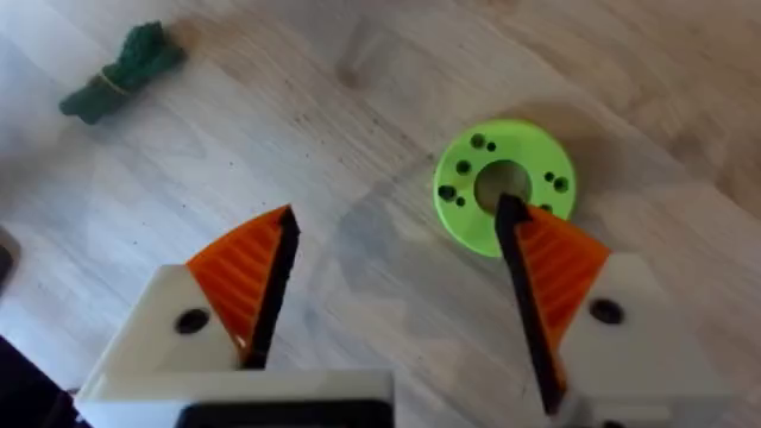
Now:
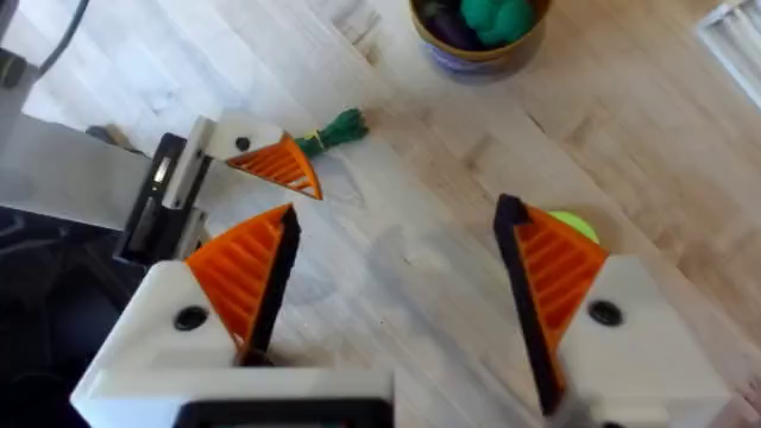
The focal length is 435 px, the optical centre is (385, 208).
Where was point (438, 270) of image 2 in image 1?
[325, 249]
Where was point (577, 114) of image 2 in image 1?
out of view
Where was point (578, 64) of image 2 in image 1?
out of view
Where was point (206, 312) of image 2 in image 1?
on the gripper
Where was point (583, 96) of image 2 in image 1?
out of view
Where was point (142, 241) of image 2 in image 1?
out of view
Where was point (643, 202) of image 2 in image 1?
[642, 84]
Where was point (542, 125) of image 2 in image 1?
out of view
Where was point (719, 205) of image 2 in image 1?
out of view
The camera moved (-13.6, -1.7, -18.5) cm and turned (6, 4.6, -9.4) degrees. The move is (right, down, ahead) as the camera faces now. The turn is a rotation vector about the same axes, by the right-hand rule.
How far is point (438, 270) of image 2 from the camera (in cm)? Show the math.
Same point in image 1: (325, 249)
Lens distortion: small
Without the rotation = (325, 249) rotated by (-6, -4.6, 9.4) degrees = (278, 283)
Disparity in x = 278 − 438 = -160 px
Pixels from centre = 278 − 385 = -107 px
Depth = (focal length × move right − pixels from centre × move ahead) ÷ disparity = (435 × (-13.6) − (-107) × (-18.5)) ÷ (-160) = (-5916 − 1979.5) ÷ (-160) = -7895.5 ÷ (-160) = 49.3 cm
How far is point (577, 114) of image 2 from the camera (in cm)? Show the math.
Same point in image 1: out of view, so can't triangulate
Estimated depth ≈ 49.5 cm
